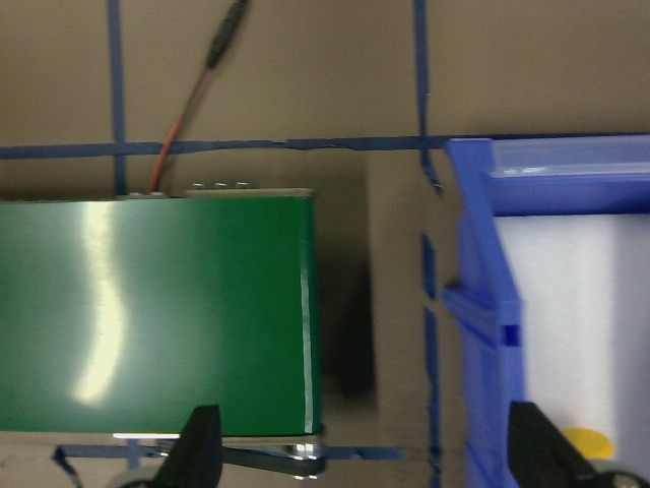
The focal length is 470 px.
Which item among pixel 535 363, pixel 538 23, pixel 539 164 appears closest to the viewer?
pixel 539 164

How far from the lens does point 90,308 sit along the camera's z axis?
1.002ft

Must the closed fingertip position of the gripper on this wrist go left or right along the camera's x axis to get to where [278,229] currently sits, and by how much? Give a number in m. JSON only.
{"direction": "left", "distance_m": 0.042}

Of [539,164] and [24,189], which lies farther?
[24,189]

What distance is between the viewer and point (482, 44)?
14.08 inches

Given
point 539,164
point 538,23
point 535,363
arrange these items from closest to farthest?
point 539,164 → point 535,363 → point 538,23

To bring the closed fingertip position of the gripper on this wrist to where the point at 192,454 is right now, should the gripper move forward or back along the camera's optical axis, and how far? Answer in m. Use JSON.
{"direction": "back", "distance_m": 0.043}

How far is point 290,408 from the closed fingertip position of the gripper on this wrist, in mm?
153

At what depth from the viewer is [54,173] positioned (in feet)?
1.233

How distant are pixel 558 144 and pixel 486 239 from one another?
0.339ft

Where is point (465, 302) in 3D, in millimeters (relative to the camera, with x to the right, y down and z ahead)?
(88, 37, 300)

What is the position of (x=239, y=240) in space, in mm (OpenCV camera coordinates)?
(-56, -2, 300)

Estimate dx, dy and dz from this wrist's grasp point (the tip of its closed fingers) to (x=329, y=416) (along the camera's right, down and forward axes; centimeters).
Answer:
(-1.0, 7.8, 21.1)

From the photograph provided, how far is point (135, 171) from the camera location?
373mm

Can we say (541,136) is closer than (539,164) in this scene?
No

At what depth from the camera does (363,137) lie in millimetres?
364

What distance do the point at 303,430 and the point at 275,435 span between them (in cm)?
1.8

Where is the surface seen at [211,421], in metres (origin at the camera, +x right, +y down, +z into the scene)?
(-0.033, 0.051, 0.136)

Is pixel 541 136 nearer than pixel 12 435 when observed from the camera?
No

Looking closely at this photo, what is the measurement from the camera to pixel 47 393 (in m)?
0.307

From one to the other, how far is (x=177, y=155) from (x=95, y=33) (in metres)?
0.116

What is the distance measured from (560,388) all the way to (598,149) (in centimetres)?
16.4

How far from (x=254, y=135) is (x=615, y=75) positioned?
0.278m

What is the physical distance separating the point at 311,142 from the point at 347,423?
0.221 meters

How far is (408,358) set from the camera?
1.205ft

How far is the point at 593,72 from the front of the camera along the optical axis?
0.354 meters

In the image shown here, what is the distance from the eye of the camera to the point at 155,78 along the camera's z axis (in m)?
0.370
